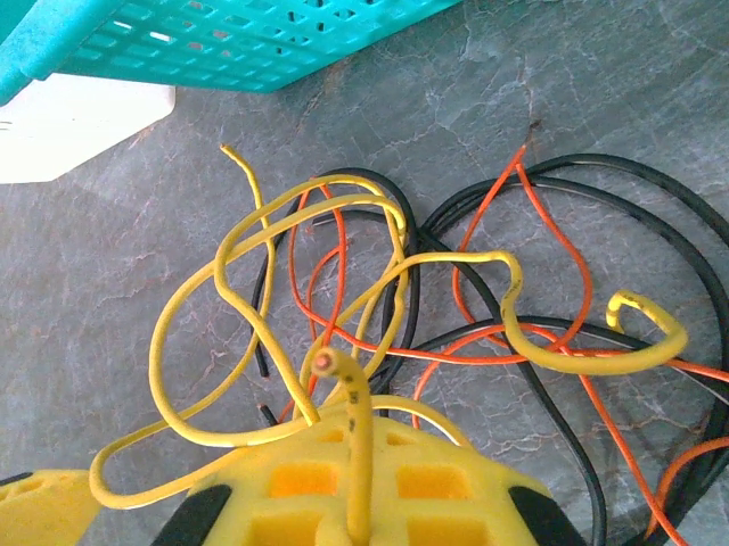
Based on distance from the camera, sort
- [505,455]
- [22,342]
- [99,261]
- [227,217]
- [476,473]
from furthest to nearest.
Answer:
[22,342] > [99,261] > [227,217] > [505,455] > [476,473]

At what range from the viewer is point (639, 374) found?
0.391ft

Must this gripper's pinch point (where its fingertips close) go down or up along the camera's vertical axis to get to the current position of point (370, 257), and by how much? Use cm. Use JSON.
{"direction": "up", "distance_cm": 4.0}

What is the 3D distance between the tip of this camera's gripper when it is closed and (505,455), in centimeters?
6.8

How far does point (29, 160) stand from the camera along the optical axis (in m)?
0.29

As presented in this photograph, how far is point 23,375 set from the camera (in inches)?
16.17

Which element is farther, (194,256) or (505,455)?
(194,256)

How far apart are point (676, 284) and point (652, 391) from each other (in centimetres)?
2.9

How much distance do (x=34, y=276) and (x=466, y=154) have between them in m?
0.43

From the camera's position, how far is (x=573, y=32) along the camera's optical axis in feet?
0.44

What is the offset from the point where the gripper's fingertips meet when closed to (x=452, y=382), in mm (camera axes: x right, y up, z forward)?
(28, -4, 59)

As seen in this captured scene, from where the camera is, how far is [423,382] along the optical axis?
0.520ft

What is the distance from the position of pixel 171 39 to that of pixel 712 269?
166 mm

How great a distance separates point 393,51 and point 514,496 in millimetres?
163

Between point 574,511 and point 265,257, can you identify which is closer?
point 574,511

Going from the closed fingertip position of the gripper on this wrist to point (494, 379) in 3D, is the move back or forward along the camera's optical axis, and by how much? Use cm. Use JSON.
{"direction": "forward", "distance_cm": 5.0}

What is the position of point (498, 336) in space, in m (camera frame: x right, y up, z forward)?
(0.042, -0.022, 0.143)

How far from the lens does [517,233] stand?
0.464ft

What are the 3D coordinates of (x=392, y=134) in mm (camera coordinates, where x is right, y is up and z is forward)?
(9, 52, 172)

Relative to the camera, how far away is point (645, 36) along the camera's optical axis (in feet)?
0.40

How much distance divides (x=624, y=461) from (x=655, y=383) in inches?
0.91

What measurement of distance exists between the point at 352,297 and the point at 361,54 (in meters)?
0.10

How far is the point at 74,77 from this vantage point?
0.686 ft

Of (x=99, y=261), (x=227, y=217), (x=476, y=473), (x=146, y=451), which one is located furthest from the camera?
(x=99, y=261)

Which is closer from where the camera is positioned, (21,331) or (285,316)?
(285,316)

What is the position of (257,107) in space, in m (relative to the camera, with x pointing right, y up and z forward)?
(-0.056, 0.081, 0.222)

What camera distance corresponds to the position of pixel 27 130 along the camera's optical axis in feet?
0.77
